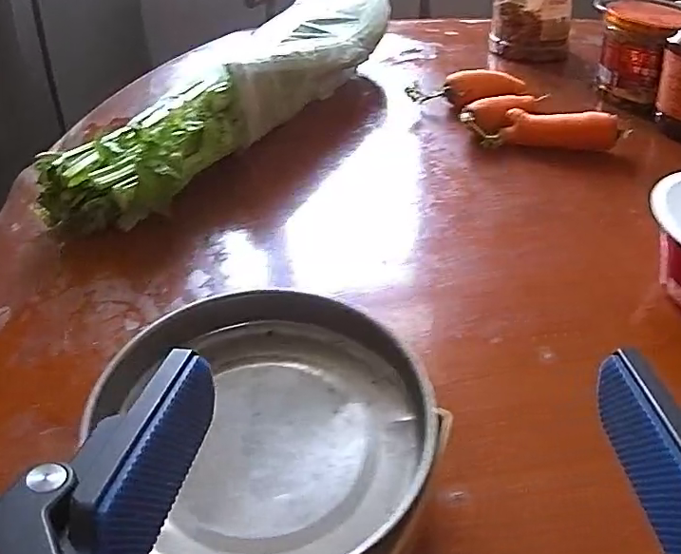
Measured from the camera, the stacked steel plate located at (284, 448) is 22.6 cm away.
The actual distance between point (104, 291) and the stacked steel plate located at (284, 448) is close to 18.6 cm.
Between point (642, 230) and point (152, 25), the nearer to the camera turns out to be point (642, 230).
Measured from the camera, the closer of point (279, 476) and point (628, 283) is point (279, 476).
Depth comparison of point (230, 9) and point (104, 291): the farther is point (230, 9).
